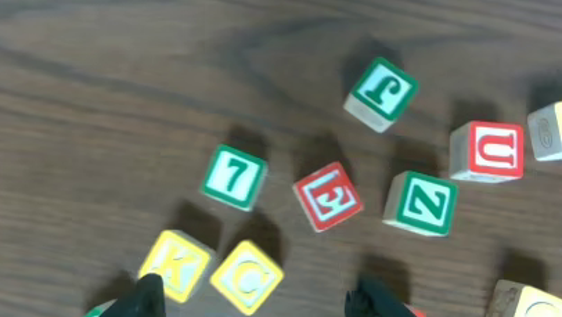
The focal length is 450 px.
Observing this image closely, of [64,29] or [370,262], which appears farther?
[64,29]

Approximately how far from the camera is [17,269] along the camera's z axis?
275 mm

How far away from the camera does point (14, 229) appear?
27.9 centimetres

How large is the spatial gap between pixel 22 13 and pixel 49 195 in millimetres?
134

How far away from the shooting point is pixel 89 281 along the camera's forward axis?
0.900 ft

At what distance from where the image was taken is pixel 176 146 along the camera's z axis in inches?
11.38

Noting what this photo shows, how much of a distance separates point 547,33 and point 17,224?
369 millimetres

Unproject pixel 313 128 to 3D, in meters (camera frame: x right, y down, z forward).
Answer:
(0.020, -0.020, 0.292)

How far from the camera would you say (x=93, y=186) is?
284 mm

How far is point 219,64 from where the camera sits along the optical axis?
0.979 feet

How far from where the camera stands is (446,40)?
303mm

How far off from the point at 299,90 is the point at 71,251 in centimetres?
17.8

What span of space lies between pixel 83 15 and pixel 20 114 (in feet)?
0.265

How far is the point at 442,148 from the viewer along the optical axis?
0.954ft

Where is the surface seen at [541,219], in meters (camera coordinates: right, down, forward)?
(0.158, 0.037, 0.284)

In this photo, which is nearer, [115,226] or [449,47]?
[115,226]

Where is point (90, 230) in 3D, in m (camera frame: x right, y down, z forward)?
(-0.121, 0.046, 0.279)

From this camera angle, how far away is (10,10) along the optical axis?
11.97 inches

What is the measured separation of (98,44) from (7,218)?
0.424ft

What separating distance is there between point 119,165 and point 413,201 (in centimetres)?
18.1
